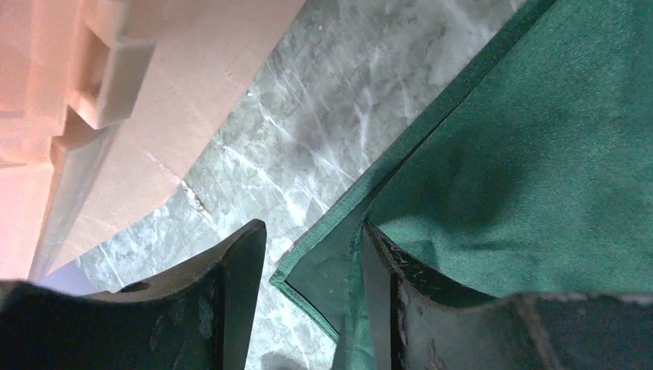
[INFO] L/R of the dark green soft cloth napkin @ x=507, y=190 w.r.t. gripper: right
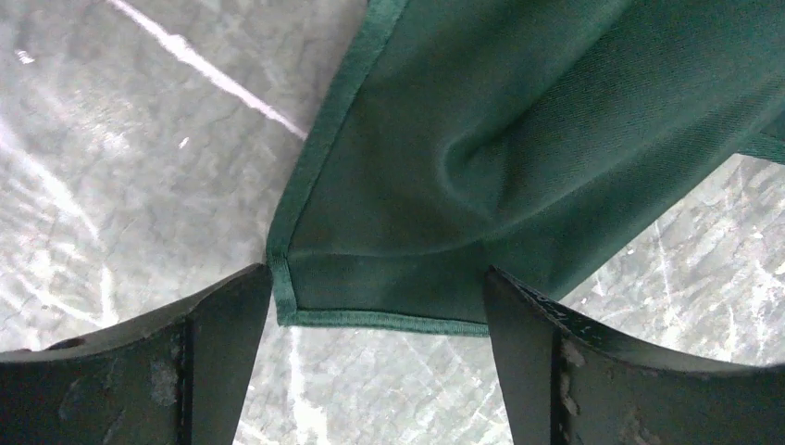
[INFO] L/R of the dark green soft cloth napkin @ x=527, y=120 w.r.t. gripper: right
